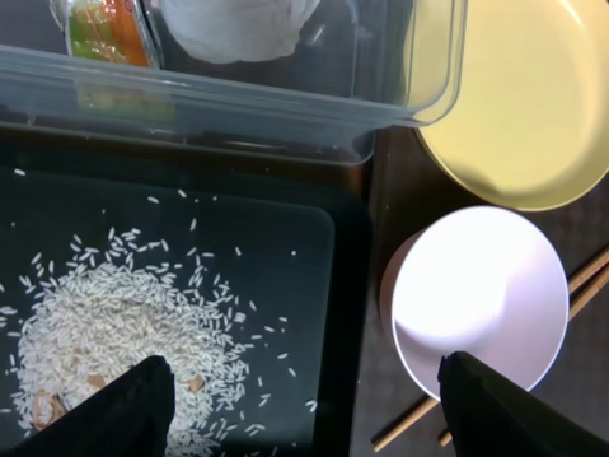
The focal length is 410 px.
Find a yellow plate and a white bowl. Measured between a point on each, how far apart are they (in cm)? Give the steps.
Yellow plate: at (526, 139), depth ~ 30.3 cm
White bowl: at (479, 299), depth ~ 28.8 cm
Gap in the image plane ~ 12.3 cm
Depth gap = 30.3 - 28.8 = 1.5 cm
Distance = sqrt(gap in the image plane**2 + depth gap**2) = sqrt(12.3**2 + 1.5**2) = 12.4 cm
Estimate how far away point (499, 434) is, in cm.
7.0
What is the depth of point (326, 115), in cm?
17.3
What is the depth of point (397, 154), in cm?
28.0
